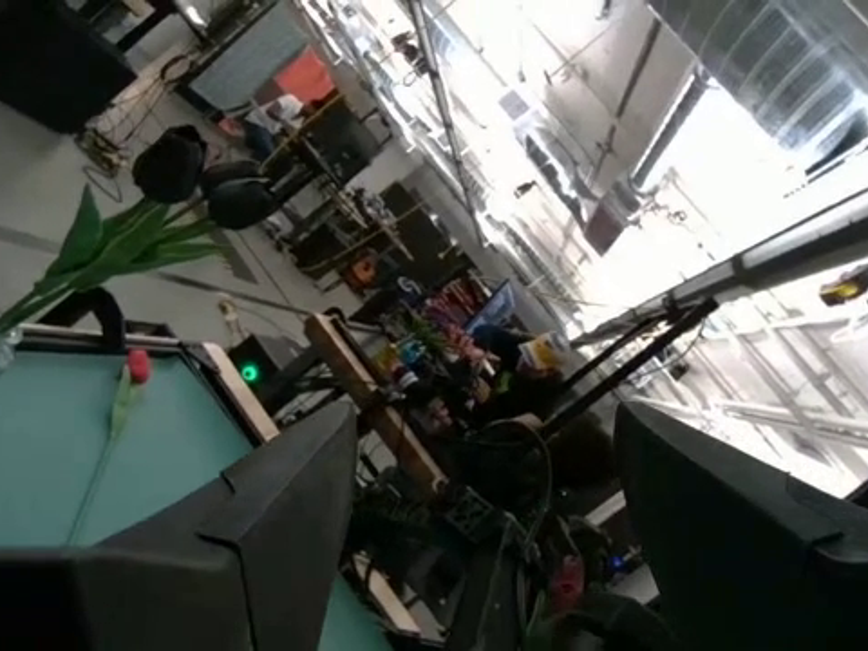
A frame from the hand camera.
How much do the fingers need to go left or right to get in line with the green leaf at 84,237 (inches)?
8.8 in to the left
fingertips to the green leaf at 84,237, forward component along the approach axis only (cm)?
24.7 cm
